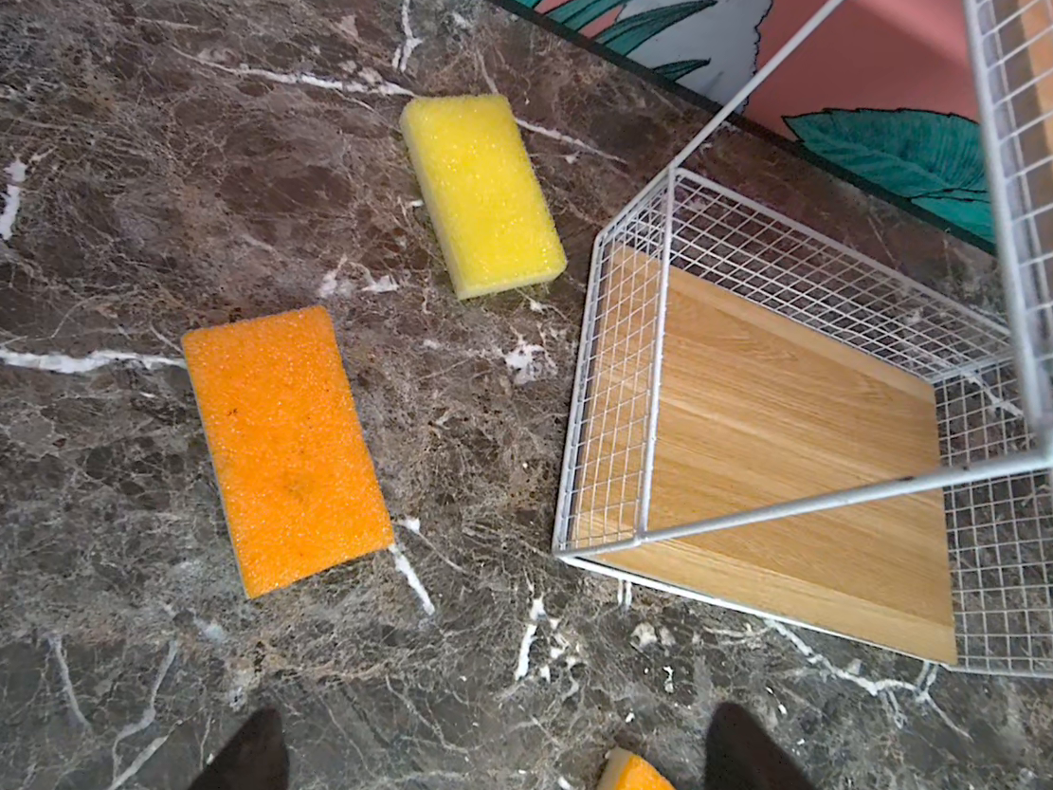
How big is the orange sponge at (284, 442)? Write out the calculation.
True size ≈ 11.5 cm
Opposite edges: (248, 320), (322, 569)
Size in the image = √((322 - 248)² + (569 - 320)²) = 260 px
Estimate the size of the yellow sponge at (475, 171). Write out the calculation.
True size ≈ 11.7 cm
Opposite edges: (450, 96), (514, 286)
Size in the image = √((514 - 450)² + (286 - 96)²) = 200 px
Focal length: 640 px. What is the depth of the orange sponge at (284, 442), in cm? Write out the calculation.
Distance = focal length · true size / size in the image = 640 · 11.5 / 260 = 28.3 cm
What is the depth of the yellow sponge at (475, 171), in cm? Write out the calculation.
Distance = focal length · true size / size in the image = 640 · 11.7 / 200 = 37.4 cm
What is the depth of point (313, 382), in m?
0.308
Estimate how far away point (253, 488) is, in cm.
28.5
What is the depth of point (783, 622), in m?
0.395
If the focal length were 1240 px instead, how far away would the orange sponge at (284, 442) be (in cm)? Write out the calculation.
Distance = focal length · true size / size in the image = 1240 · 11.5 / 260 = 54.8 cm
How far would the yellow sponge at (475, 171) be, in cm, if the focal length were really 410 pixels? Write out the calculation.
Distance = focal length · true size / size in the image = 410 · 11.7 / 200 = 24.0 cm
